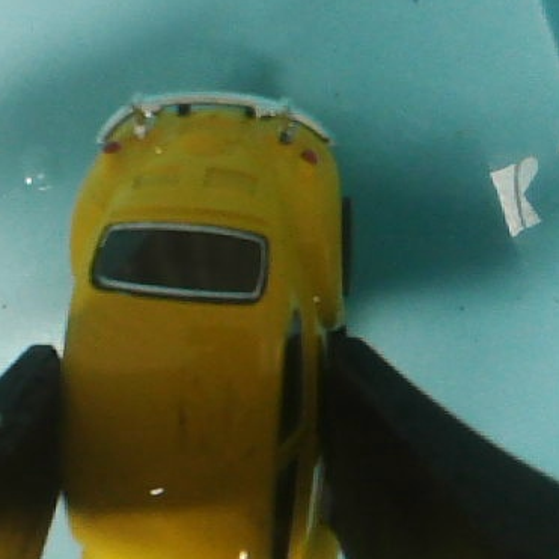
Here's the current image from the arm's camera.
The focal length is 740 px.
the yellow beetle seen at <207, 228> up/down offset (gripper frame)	31 mm up
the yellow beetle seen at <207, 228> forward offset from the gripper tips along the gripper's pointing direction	8 mm
